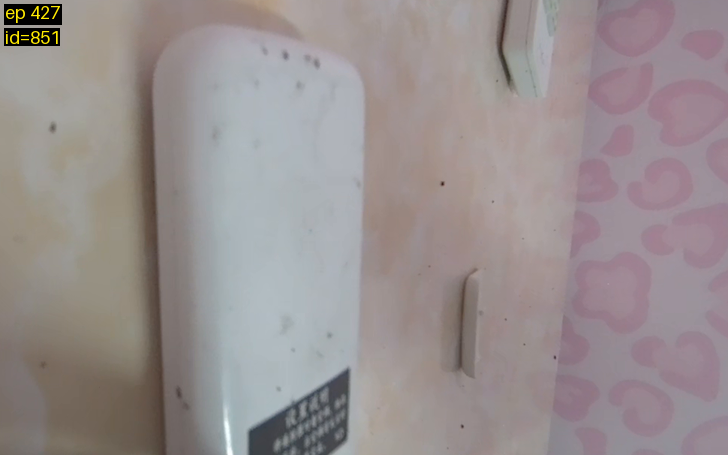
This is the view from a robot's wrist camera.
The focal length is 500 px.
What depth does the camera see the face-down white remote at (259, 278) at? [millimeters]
The depth at the face-down white remote at (259, 278) is 86 mm.
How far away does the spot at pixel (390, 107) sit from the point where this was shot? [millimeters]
The spot at pixel (390, 107) is at a depth of 182 mm.
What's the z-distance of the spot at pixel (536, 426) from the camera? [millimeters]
The spot at pixel (536, 426) lies at roughly 565 mm from the camera.
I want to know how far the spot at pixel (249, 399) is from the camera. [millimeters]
The range from the camera to the spot at pixel (249, 399) is 85 mm.
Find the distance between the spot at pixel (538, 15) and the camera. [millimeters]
The spot at pixel (538, 15) has a depth from the camera of 306 mm.
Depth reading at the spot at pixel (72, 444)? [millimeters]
The camera is separated from the spot at pixel (72, 444) by 71 mm.
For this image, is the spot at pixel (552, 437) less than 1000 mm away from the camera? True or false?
true
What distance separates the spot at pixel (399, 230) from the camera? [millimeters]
The spot at pixel (399, 230) appears at a camera distance of 198 mm.
